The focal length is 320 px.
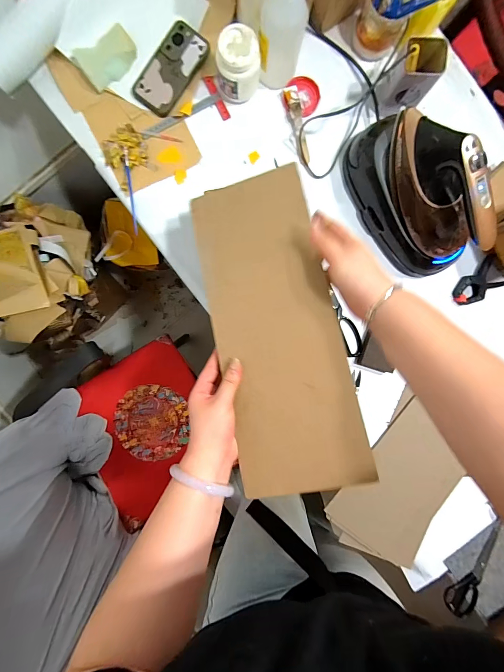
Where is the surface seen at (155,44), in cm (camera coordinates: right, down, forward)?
(-18.0, -54.1, 59.2)

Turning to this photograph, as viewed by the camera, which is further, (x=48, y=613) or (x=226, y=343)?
(x=48, y=613)

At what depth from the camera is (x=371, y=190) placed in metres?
0.604

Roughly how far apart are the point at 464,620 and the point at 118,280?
145.2cm

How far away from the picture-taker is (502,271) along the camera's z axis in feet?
2.161

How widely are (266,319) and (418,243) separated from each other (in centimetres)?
35.2

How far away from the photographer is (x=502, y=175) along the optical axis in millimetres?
592

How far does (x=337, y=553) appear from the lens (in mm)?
732

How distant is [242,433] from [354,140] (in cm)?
56.9

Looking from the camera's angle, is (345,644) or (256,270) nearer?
(345,644)

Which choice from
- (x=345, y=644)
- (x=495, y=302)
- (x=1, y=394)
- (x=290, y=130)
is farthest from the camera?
(x=1, y=394)

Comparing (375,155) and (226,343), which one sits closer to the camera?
(226,343)

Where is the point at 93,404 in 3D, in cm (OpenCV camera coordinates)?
(-45.9, 19.9, 92.4)

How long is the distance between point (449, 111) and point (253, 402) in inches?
27.03

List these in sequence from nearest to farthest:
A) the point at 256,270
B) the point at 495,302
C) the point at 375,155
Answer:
the point at 256,270 → the point at 375,155 → the point at 495,302

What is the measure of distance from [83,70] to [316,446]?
75.6 centimetres

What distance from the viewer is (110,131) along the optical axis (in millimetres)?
612

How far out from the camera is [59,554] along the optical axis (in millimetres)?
720

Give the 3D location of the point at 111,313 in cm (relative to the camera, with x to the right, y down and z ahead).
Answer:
(-58.1, -9.4, 131.9)

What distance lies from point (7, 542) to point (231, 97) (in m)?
1.004

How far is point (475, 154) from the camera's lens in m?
0.445

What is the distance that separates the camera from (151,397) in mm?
930

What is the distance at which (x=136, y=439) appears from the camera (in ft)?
3.082
